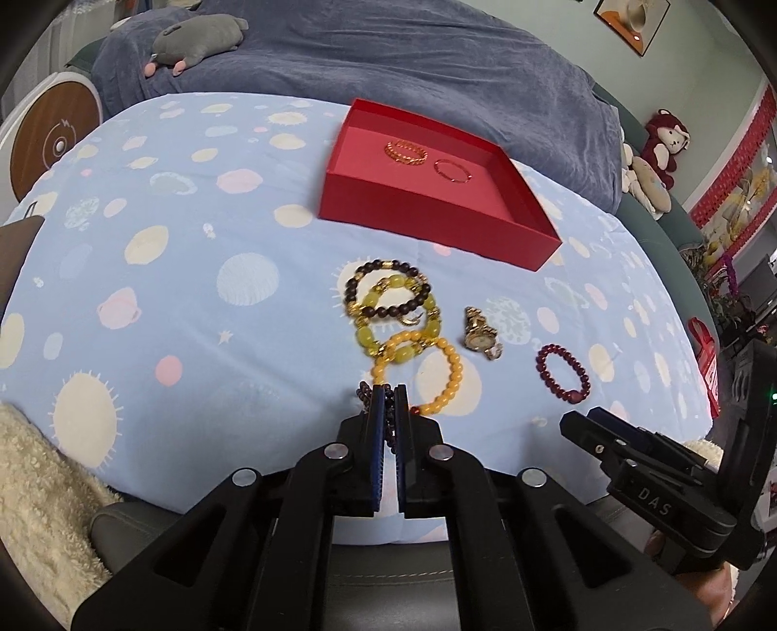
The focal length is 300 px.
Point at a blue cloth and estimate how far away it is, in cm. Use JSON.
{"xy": [179, 342], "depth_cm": 15.3}
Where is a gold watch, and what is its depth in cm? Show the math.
Pixel: (479, 336)
Opposite edges: (465, 332), (498, 334)
Apparent span = √((498 − 465)² + (334 − 332)²) = 33 px
Actual span ≈ 2.4 cm
Distance from the camera = focal length × actual span / apparent span = 300 × 2.4 / 33 = 21.8 cm
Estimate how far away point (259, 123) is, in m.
0.328
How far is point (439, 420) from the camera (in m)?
0.180
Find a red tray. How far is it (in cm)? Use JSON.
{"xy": [389, 195], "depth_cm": 22.9}
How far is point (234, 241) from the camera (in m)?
0.207
